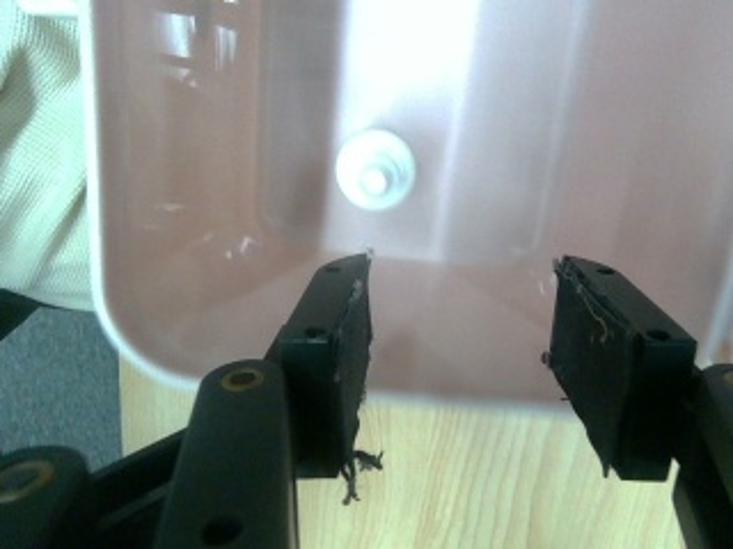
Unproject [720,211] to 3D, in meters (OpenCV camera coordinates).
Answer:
(0.177, -0.032, 0.232)

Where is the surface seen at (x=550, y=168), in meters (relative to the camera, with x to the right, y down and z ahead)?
(0.089, -0.051, 0.231)

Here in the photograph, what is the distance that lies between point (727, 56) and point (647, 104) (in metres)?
0.040

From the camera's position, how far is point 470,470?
11.26 inches

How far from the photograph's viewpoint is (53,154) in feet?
0.880

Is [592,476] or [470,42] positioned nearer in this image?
[470,42]

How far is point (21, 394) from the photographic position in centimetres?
94.6

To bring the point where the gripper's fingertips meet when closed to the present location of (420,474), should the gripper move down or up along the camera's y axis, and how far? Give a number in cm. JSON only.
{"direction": "down", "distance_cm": 11.0}

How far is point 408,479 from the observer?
28.9 centimetres

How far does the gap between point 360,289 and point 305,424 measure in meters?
0.027

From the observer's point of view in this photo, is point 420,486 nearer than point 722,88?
No

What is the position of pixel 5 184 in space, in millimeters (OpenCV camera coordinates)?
(-184, -46, 272)

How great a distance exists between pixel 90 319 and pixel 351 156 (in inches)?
32.00

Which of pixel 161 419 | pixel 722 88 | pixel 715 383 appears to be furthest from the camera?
pixel 161 419

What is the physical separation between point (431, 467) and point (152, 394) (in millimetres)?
159

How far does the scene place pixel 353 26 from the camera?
0.217 m

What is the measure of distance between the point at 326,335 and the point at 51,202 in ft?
0.851

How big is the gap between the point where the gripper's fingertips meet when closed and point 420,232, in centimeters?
13.5

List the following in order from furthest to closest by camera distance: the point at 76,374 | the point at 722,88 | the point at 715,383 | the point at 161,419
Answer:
the point at 76,374, the point at 161,419, the point at 722,88, the point at 715,383

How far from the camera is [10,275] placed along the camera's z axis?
30.6 centimetres

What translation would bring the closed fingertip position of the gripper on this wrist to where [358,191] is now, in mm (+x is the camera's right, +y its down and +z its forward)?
(-23, -46, 126)

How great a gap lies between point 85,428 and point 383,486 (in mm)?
866

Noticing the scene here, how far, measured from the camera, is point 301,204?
0.793ft

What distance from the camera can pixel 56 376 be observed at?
0.931m

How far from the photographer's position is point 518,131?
227mm

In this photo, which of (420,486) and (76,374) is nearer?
(420,486)

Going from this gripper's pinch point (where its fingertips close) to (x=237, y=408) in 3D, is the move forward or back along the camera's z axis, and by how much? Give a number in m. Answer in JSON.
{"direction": "back", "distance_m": 0.046}
